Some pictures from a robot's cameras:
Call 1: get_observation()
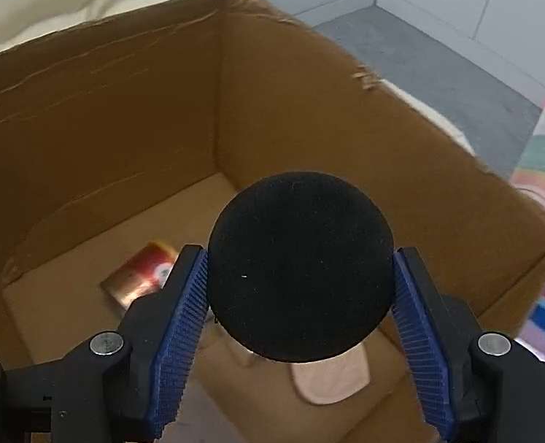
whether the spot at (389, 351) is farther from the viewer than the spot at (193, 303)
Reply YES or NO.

YES

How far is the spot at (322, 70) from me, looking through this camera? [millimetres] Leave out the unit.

281

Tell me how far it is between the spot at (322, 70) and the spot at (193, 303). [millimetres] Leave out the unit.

217

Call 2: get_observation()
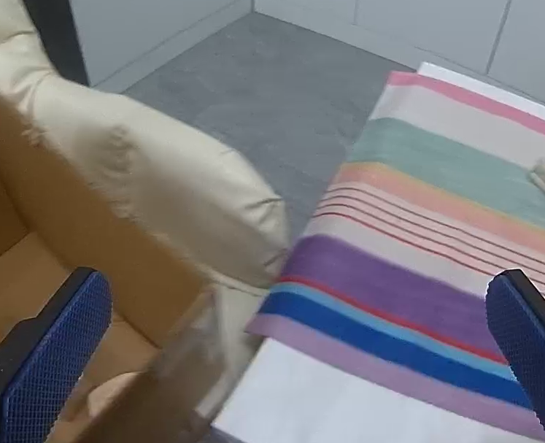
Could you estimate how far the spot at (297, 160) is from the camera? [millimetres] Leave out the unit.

1112

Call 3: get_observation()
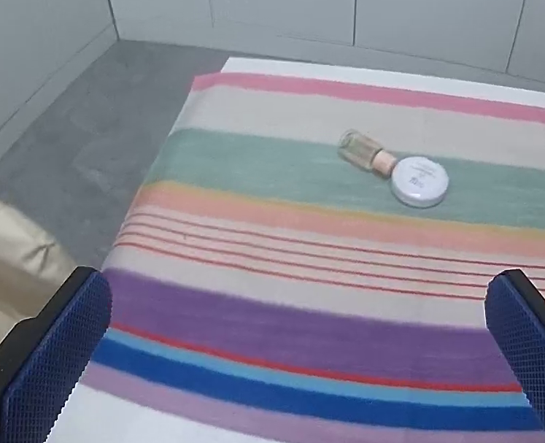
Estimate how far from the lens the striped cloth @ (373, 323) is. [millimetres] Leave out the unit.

349

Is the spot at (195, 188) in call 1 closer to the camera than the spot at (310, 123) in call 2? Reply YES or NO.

YES

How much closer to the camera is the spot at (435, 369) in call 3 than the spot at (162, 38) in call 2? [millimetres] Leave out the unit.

956

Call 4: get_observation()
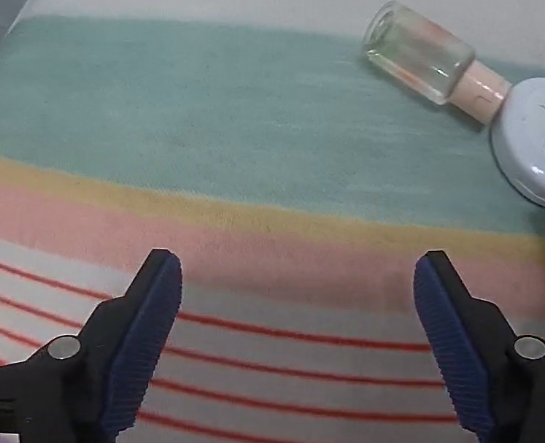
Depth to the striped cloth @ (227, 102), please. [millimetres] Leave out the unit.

174

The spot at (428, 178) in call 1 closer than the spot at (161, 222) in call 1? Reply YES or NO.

YES

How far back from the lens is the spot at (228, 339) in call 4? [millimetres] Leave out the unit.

143

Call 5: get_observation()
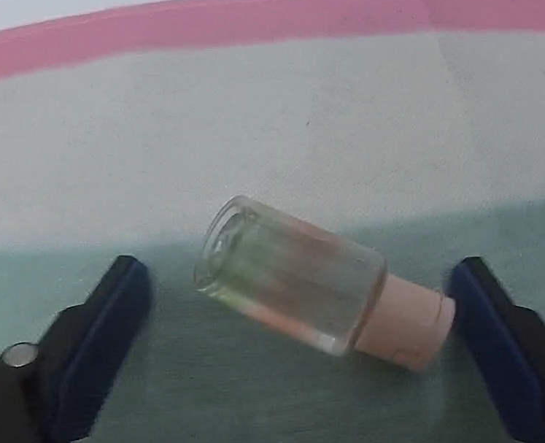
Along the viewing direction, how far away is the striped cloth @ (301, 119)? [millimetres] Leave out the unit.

146

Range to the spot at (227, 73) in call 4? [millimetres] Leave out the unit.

179

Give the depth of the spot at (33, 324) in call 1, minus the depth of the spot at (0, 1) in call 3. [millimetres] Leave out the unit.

-621

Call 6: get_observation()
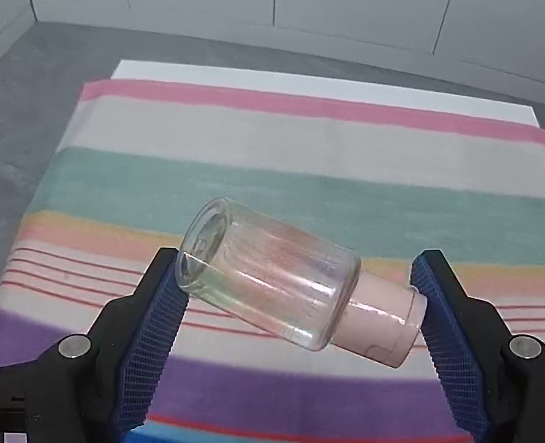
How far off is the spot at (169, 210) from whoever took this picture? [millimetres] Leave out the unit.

410

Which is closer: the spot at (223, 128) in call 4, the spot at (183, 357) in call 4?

spot at (183, 357) in call 4

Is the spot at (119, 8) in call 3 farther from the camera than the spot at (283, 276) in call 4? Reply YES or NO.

YES

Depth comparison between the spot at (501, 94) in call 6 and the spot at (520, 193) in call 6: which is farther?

spot at (501, 94) in call 6

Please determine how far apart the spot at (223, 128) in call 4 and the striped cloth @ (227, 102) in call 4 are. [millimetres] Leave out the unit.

12

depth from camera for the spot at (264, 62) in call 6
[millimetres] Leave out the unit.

1238

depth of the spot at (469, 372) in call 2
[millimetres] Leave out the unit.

328

